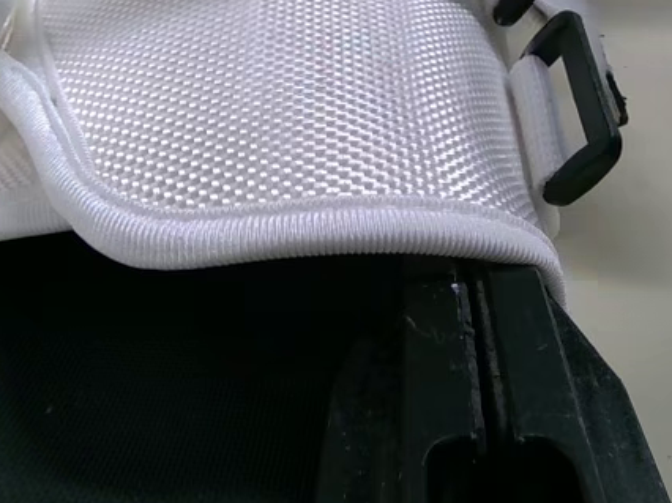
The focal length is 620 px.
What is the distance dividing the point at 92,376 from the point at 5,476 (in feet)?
0.055

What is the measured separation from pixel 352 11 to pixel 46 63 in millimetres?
51

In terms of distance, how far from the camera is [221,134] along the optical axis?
0.085 meters

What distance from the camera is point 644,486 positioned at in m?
0.056

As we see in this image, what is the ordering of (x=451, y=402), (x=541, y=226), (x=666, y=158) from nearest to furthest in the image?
(x=451, y=402), (x=541, y=226), (x=666, y=158)

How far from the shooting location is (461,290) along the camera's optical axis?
2.82 inches

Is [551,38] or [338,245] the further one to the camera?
[551,38]

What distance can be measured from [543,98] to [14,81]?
0.279 ft

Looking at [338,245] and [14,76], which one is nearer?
[338,245]

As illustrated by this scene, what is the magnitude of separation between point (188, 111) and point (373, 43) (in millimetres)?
30

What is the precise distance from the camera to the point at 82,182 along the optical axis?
86 mm

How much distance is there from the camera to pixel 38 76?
0.103 metres

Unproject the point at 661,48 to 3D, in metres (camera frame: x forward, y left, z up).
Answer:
(0.204, -0.114, 0.071)

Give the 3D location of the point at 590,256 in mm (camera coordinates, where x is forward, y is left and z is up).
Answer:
(131, -55, -1)

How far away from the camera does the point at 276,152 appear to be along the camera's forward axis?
3.19 inches

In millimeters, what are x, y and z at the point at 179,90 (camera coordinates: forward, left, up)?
(94, 23, 24)

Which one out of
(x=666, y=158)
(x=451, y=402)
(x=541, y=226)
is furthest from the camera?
(x=666, y=158)

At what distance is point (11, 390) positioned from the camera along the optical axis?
0.102 m

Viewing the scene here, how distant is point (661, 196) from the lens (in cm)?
14.5

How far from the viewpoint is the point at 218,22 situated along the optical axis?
0.102 meters

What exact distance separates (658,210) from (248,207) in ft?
0.357

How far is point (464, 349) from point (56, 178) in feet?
0.192
